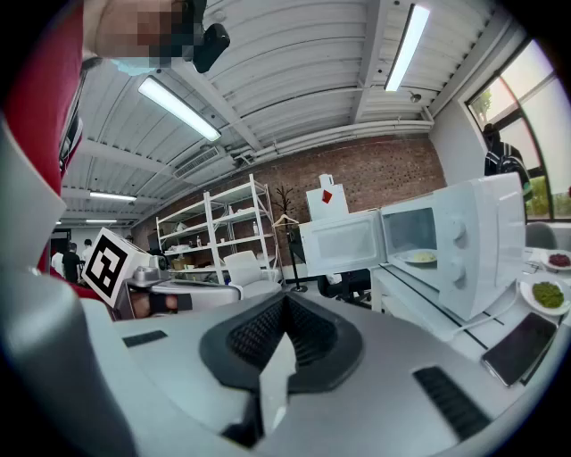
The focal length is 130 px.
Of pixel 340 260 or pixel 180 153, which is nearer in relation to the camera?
pixel 340 260

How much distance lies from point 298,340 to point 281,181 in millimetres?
2614

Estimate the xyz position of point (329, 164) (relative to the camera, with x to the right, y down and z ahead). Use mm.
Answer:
(840, -1072, 2317)

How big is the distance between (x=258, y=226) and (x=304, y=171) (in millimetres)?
1351

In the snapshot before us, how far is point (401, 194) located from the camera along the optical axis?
6.425 ft

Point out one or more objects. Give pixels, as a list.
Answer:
- plate (419, 258)

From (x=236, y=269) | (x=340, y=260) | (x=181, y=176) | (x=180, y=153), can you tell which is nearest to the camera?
(x=340, y=260)

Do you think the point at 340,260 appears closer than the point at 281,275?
Yes

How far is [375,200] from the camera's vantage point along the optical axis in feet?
6.898

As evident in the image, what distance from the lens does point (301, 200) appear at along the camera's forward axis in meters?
2.442

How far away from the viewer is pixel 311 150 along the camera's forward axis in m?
2.399

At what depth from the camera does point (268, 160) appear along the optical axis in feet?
8.368

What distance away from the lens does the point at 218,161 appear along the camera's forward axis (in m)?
2.298

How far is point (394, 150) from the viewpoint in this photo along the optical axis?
1.975 metres

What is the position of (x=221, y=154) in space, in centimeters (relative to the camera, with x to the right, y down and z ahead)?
(-114.7, -123.4, 217.8)

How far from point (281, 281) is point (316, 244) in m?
2.062

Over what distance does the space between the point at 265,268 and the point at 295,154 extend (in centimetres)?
215.6

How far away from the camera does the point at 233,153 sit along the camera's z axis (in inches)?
92.09
